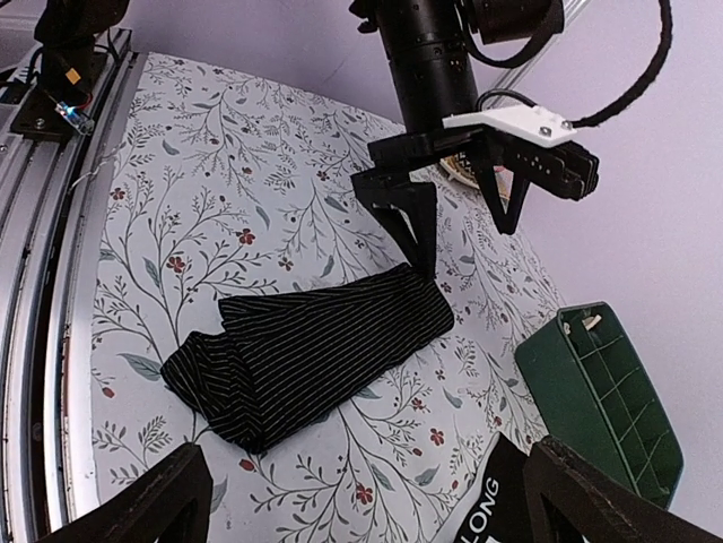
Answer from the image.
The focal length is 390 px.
Give me the fingertip distance to the green divided tray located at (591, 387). Measure in cm.
Answer: approx 37.2 cm
The striped fabric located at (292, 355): how far in front of the fingers, along the direction the hand points? Measure in cm.
Answer: 16.6 cm.
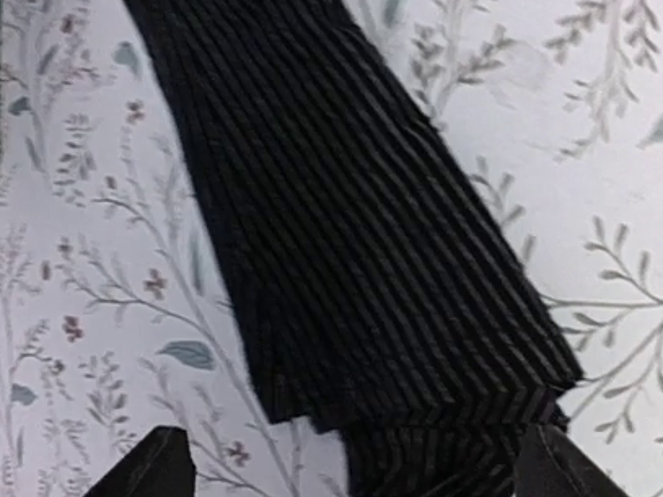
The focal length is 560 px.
Give me the fingertip distance to the striped fabric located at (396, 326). Measure in cm.
Answer: approx 8.1 cm
